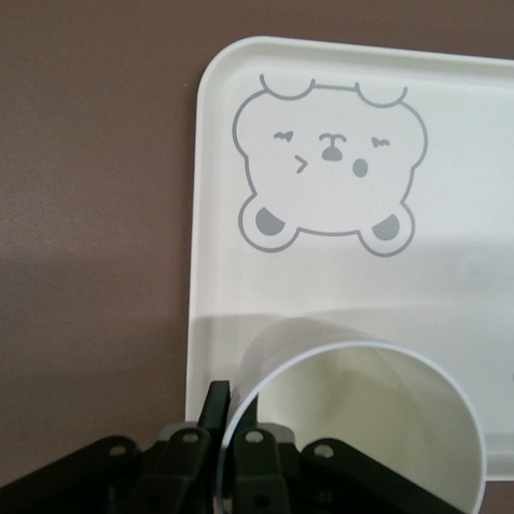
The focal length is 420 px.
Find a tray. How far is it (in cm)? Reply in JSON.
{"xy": [400, 196], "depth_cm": 22.3}
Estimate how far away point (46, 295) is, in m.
0.21
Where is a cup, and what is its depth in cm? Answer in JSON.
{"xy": [323, 379], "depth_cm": 20.5}
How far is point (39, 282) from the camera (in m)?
0.21
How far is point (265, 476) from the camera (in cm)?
9.4
